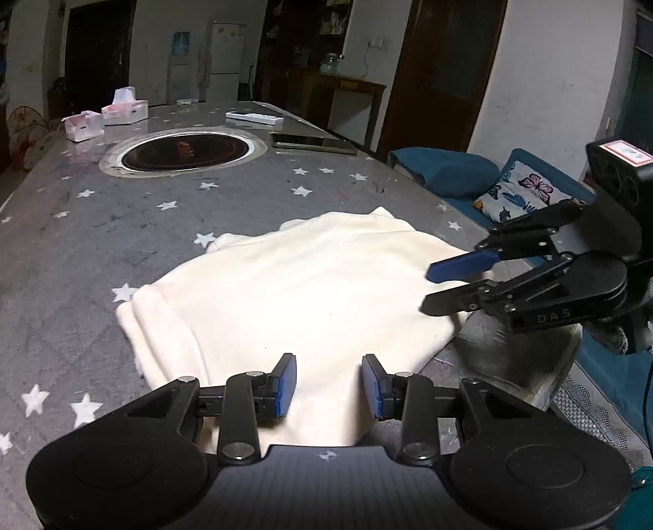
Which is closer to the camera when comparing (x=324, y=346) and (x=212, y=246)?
(x=324, y=346)

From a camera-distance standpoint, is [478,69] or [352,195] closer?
[352,195]

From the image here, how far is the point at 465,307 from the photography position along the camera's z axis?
0.191m

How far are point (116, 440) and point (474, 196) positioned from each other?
1.650m

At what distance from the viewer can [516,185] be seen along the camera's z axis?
53.12 inches

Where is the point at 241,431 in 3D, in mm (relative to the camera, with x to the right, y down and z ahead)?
(-21, 40, 65)

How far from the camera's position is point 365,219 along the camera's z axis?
0.974 feet

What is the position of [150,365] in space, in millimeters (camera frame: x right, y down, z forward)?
(-96, 53, 143)

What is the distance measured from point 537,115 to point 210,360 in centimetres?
198.7

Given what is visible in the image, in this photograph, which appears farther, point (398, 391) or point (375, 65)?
point (375, 65)

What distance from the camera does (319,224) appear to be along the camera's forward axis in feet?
0.920

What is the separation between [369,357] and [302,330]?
0.175 feet

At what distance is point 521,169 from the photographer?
4.518 feet

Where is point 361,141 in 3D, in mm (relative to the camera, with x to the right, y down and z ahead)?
(326, -1161, 2737)

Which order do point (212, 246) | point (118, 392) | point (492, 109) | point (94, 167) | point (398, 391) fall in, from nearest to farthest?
point (398, 391) < point (118, 392) < point (212, 246) < point (94, 167) < point (492, 109)

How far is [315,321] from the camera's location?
0.188 meters

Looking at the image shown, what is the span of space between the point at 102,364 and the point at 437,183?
1.329 metres

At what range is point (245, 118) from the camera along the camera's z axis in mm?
705

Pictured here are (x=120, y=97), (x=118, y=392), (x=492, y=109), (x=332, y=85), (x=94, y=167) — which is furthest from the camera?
(x=332, y=85)

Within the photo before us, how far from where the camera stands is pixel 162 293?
174 millimetres

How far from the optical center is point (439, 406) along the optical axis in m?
0.089

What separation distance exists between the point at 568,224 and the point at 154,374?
0.289 m

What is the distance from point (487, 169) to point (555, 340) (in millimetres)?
1428
